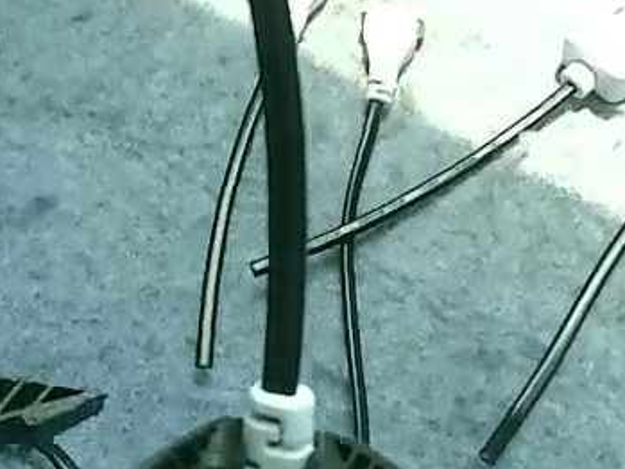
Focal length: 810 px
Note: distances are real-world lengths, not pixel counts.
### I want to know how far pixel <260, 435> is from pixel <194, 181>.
7.5 inches

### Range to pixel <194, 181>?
11.5 inches

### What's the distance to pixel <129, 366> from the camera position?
10.4 inches

